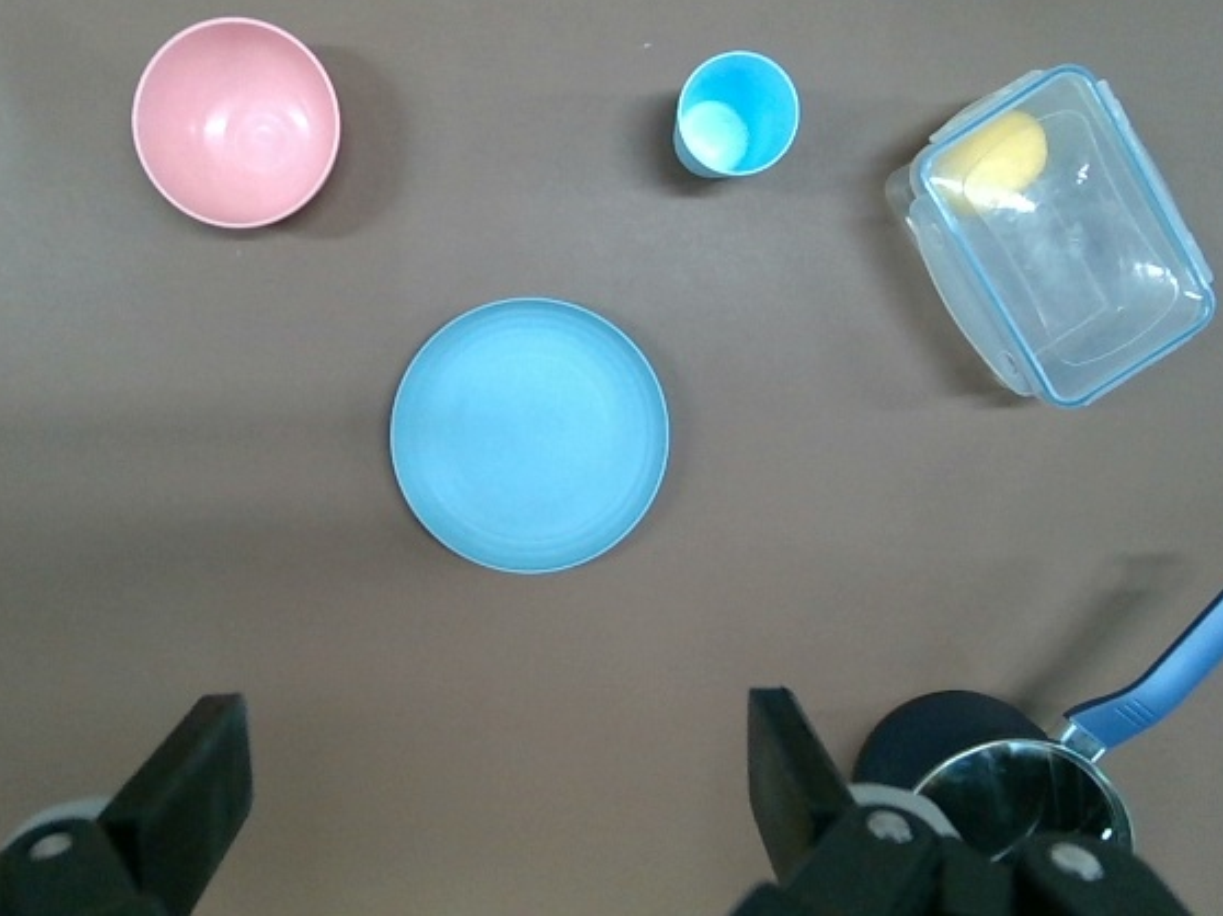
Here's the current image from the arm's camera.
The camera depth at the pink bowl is 23.2in.
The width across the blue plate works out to 8.0in.
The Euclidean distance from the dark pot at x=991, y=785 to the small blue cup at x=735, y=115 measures 19.2in.
